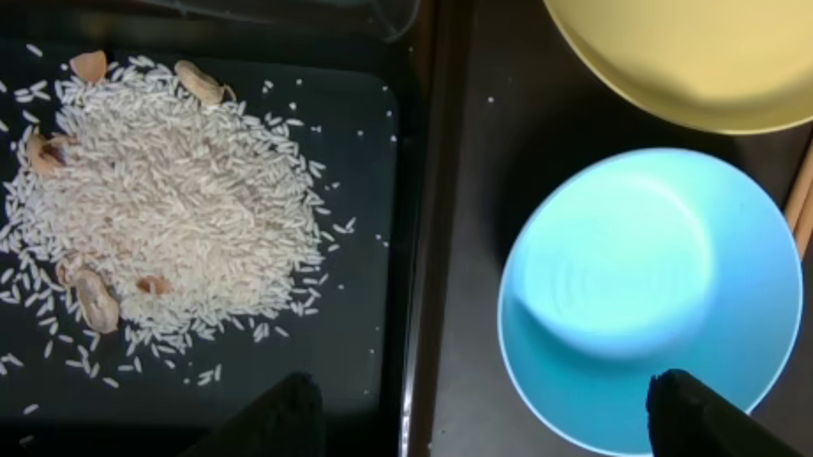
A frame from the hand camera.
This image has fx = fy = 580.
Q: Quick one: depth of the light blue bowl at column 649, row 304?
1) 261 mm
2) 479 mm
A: 1) 261 mm
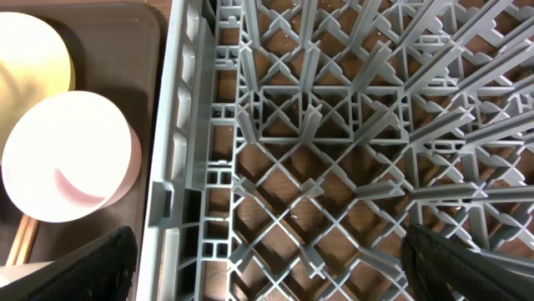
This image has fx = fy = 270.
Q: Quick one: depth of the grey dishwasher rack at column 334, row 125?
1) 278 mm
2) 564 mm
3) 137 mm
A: 1) 278 mm
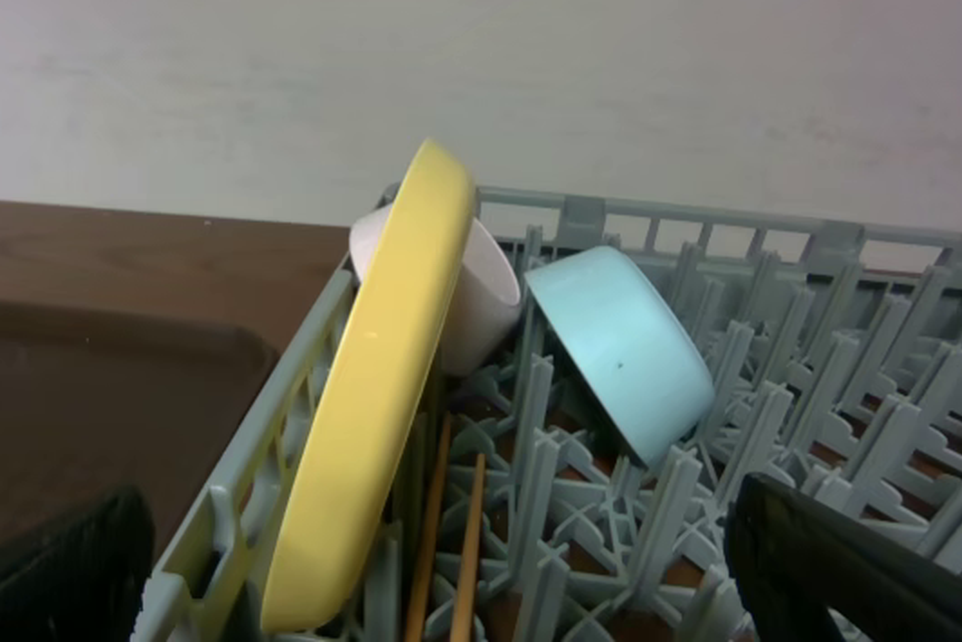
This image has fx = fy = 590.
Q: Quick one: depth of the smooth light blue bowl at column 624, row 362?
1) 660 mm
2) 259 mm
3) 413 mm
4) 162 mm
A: 2) 259 mm
